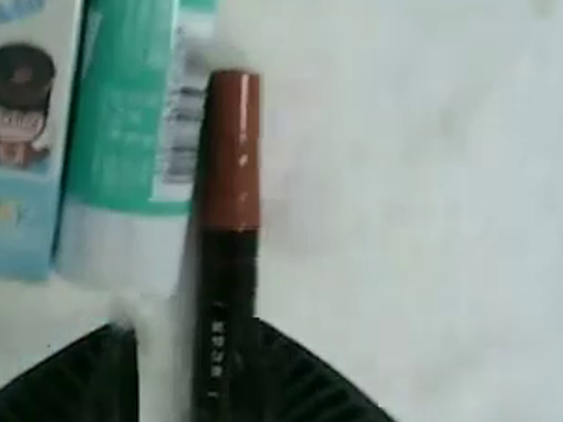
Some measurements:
The depth of the green glue stick at 135,137 is 121 mm.
The straight-line distance between the green glue stick at 135,137 and the small eraser box at 17,88 is 19 mm.
For the spot at pixel 308,70 versus the spot at pixel 84,77, closer to the camera is the spot at pixel 84,77.
The small eraser box at 17,88 has a depth from the camera of 121 mm.
The camera sees the spot at pixel 88,79 at a depth of 122 mm.
The spot at pixel 455,137 has a depth from the camera of 155 mm.
